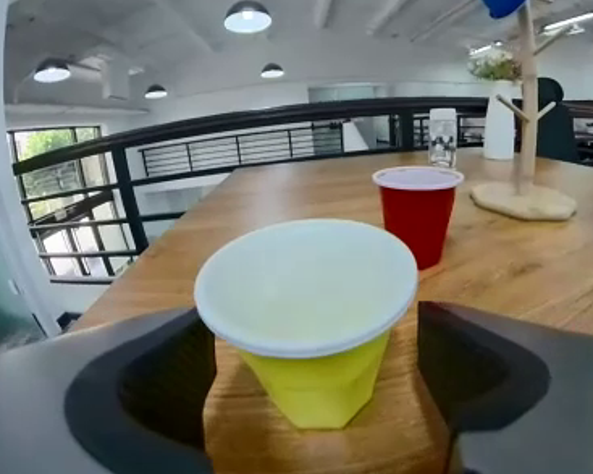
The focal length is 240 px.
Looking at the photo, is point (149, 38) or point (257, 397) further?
point (149, 38)

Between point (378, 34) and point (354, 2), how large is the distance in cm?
147.4

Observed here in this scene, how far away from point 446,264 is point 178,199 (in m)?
6.998

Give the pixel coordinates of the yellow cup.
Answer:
(304, 309)

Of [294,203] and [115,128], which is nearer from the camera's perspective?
[294,203]

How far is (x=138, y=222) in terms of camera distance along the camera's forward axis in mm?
1095

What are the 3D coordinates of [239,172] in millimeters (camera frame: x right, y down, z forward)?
(-184, -203, 754)

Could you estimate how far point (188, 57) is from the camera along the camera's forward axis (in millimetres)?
4738

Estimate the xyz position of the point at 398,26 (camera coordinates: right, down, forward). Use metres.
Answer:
(2.387, -4.950, 4.128)

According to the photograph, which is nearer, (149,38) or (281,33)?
(149,38)

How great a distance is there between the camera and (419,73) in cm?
521.8

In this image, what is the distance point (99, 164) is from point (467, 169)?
691.4cm

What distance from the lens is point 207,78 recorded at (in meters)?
5.092

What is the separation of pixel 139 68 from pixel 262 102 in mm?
2985

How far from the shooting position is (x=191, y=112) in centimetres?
550.9

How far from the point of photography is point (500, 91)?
46.3 cm

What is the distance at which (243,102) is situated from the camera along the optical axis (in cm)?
549.8

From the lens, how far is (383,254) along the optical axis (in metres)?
0.098
